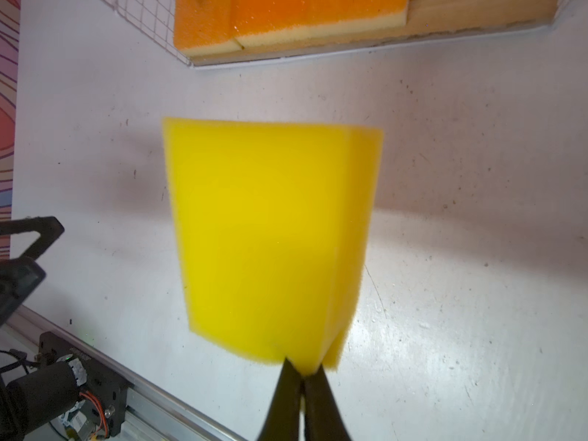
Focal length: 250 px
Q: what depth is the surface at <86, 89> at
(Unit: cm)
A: 35.4 cm
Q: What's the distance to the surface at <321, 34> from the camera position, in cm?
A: 19.3 cm
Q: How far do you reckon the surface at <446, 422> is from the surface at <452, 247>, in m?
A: 0.120 m
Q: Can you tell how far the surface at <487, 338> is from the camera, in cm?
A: 16.8 cm
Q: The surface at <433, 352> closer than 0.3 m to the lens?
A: Yes
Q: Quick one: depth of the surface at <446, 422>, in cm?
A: 17.9 cm
